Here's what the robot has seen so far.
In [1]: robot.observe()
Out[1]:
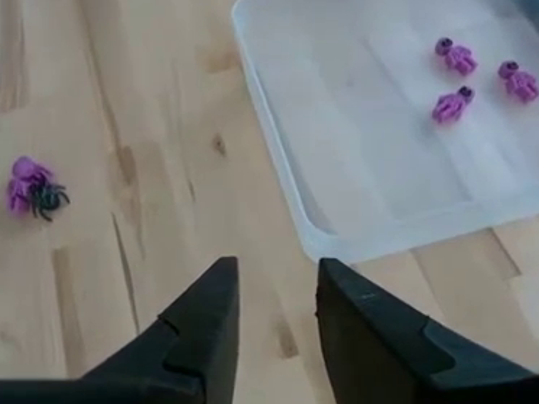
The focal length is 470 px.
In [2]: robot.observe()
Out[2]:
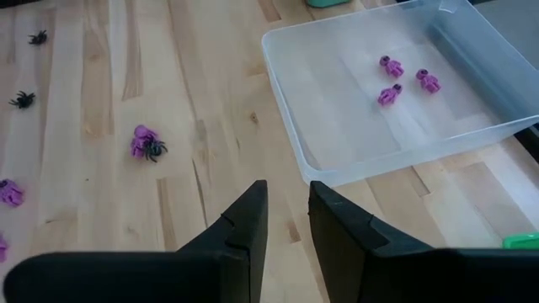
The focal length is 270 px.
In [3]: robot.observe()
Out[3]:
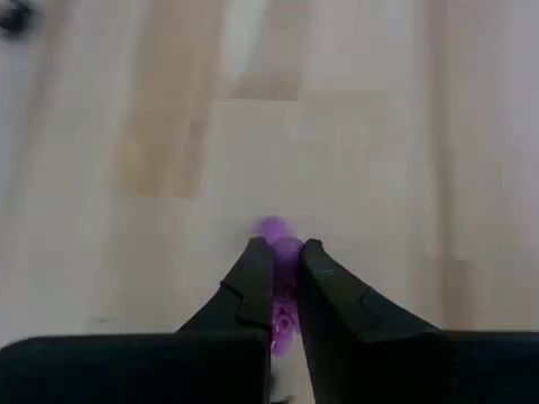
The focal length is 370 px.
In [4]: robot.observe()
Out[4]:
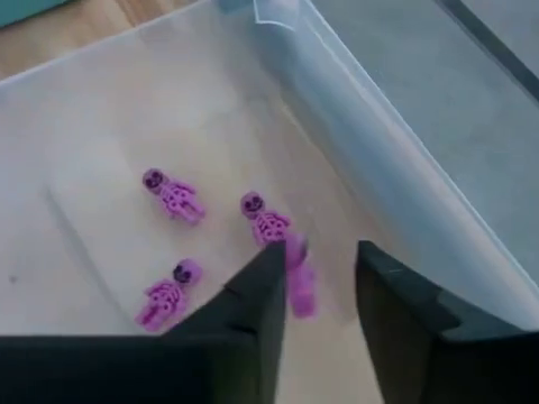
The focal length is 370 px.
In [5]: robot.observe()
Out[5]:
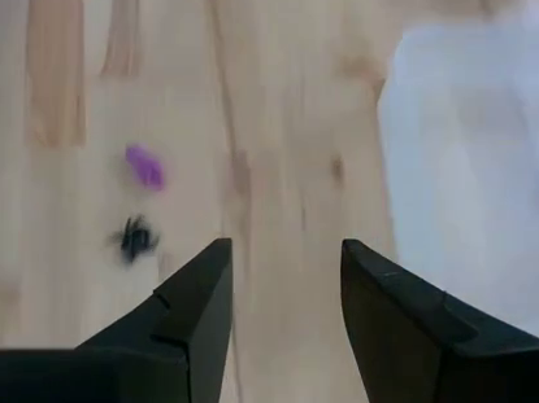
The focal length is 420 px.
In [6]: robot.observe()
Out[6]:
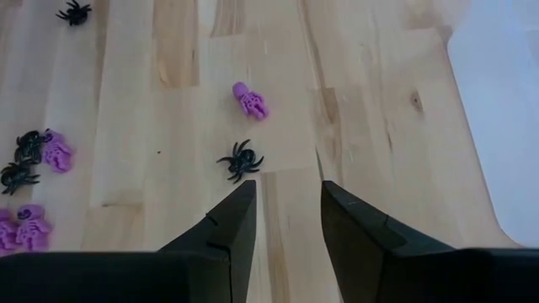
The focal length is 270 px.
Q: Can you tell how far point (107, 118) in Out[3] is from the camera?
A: Roughly 17.3 centimetres.
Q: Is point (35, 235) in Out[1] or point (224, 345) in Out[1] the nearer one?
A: Point (224, 345) in Out[1].
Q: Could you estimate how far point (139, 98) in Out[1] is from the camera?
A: The depth is 35.6 centimetres.
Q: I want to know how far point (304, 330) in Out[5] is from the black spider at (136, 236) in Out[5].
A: About 12.3 centimetres, straight-line.
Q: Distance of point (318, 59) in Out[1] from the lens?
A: Approximately 37.4 centimetres.
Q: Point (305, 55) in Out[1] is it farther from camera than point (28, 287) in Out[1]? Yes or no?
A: yes
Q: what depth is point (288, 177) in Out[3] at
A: Roughly 15.6 centimetres from the viewpoint.
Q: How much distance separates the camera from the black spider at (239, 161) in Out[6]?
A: Looks like 20.5 centimetres.
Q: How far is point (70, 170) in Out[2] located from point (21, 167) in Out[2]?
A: About 6.2 centimetres, straight-line.
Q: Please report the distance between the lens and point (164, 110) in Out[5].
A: Its depth is about 29.5 centimetres.
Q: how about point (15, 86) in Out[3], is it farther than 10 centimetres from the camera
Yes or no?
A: yes
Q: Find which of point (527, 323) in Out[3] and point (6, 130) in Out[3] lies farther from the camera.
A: The farther one is point (6, 130) in Out[3].
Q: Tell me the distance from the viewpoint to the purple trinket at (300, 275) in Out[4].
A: Maybe 17.1 centimetres.
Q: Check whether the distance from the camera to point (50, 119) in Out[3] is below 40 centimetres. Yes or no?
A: yes
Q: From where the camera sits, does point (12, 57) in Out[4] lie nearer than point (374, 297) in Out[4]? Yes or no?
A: no
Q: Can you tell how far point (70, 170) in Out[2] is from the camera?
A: Approximately 31.7 centimetres.
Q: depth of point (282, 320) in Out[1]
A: The camera is 27.8 centimetres from point (282, 320) in Out[1].
